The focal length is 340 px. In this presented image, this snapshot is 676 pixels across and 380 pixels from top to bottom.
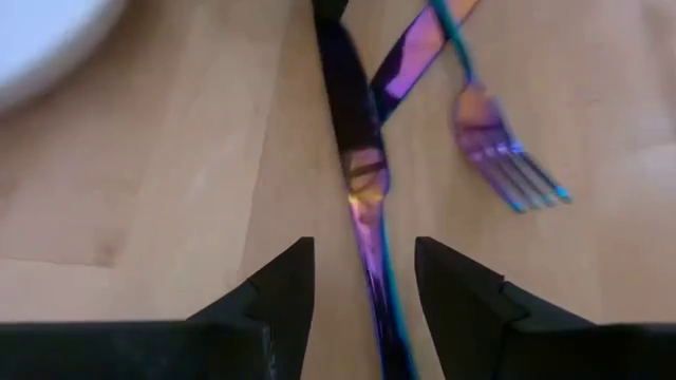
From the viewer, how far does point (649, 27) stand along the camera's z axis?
176mm

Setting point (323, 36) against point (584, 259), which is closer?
point (584, 259)

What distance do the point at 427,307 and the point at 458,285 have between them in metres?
0.023

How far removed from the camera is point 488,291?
2.69 inches

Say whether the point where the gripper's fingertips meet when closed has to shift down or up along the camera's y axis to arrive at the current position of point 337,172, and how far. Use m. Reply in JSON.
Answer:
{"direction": "up", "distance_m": 0.028}

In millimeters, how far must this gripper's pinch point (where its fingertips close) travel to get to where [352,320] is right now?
31

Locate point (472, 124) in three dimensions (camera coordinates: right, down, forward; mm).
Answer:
(59, -31, 152)

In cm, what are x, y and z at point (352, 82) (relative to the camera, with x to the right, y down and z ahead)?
(0.5, -5.1, 15.6)

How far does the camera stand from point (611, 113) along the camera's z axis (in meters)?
0.157

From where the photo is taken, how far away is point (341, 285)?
127 mm

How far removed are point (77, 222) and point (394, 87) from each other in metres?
0.143

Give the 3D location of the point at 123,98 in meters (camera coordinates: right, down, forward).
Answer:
(-0.097, -0.042, 0.151)

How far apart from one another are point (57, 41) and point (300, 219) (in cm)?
11.9

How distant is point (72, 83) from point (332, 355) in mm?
162

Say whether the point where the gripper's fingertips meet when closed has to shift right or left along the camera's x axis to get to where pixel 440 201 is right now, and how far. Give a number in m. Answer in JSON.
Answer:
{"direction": "right", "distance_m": 0.031}

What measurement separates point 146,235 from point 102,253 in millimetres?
17

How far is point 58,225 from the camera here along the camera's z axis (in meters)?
0.131

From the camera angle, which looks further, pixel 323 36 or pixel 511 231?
pixel 323 36

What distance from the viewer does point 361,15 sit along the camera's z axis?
0.171 metres

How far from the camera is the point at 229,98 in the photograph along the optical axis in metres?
0.152

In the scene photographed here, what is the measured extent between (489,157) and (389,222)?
5.3 cm

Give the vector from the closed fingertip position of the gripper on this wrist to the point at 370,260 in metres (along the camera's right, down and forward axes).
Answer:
(0.001, 0.006, 0.021)

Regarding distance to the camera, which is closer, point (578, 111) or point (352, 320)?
point (352, 320)

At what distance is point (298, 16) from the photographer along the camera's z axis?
170 millimetres

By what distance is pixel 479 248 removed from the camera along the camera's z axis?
13.4 centimetres
